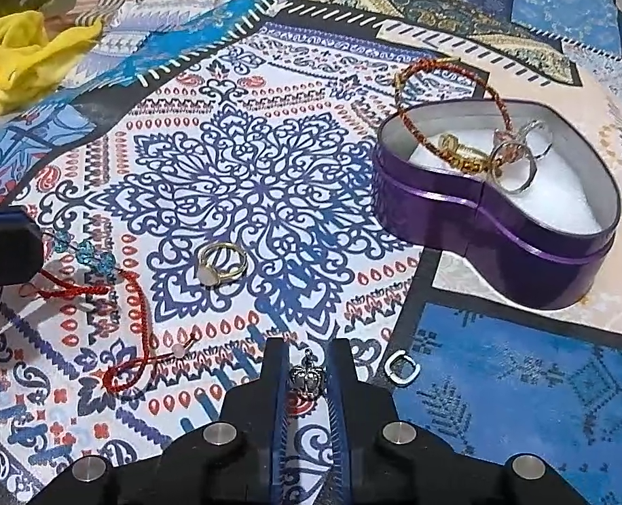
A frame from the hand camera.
how far away is the surface at (290, 503) from the camera in this shot
(A) 2.6 centimetres
(B) 4.0 centimetres
(C) 6.3 centimetres
(D) 9.8 centimetres
D
Can you estimate how far the surface at (380, 344) is from the surface at (197, 174)?
(A) 19.4 centimetres
(B) 11.6 centimetres
(C) 7.0 centimetres
B
How far from the camera would you say the surface at (211, 297) is?
(A) 14.8 centimetres
(B) 27.1 centimetres
A
